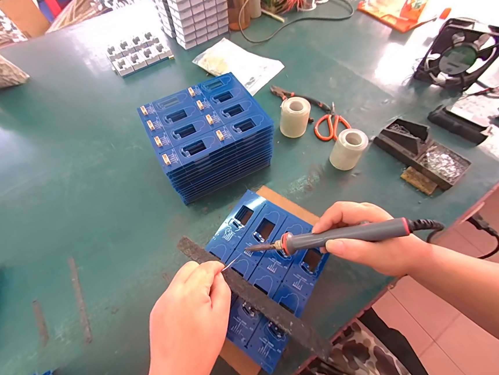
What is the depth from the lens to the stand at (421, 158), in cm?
43.3
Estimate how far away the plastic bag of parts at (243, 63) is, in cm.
60.3
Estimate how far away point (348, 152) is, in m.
0.402
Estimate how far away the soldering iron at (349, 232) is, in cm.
25.9
